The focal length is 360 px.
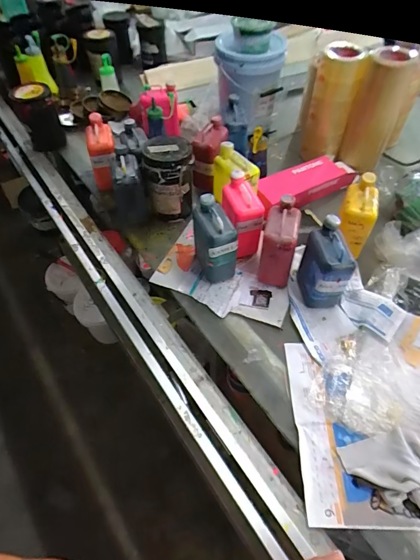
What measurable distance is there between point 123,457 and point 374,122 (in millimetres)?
1452

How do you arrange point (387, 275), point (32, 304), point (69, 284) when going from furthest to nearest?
point (32, 304), point (69, 284), point (387, 275)

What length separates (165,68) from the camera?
1.028m

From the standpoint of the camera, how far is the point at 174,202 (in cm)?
82.2

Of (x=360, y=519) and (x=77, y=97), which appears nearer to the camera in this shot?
(x=360, y=519)

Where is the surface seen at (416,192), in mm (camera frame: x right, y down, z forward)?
(468, -198, 806)

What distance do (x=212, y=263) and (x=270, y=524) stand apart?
1.429 ft

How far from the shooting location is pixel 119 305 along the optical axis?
0.694 metres

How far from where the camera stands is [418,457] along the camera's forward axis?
0.546m

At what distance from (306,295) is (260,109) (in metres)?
0.606

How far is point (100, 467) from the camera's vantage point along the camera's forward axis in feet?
4.579

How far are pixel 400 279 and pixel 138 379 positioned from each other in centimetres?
108.5

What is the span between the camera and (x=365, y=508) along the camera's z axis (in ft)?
1.713

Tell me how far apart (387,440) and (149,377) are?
409 mm

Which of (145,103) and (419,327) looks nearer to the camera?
(419,327)

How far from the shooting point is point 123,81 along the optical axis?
1.026 metres

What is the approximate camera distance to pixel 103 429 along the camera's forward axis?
1.447 metres

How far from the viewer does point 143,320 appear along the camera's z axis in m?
0.687

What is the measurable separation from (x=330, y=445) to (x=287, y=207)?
0.423 m

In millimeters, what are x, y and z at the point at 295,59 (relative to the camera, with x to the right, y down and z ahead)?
(249, -645, 1039)

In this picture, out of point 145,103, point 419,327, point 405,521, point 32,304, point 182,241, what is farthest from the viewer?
point 32,304

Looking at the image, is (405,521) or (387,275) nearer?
(405,521)

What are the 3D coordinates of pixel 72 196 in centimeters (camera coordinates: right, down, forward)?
(-34.9, -21.1, 90.4)
